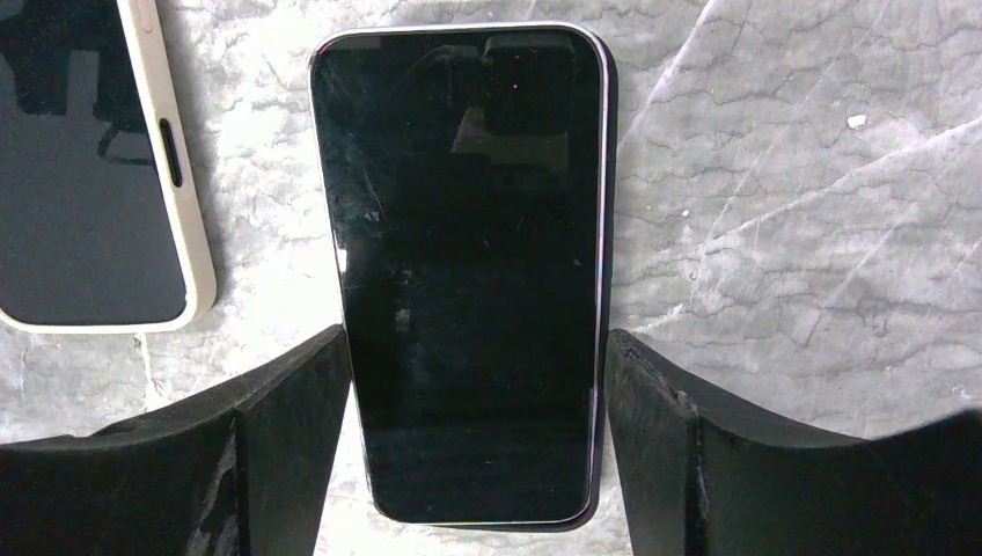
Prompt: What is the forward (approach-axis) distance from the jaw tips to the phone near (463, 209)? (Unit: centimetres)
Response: That'd be 1.4 centimetres.

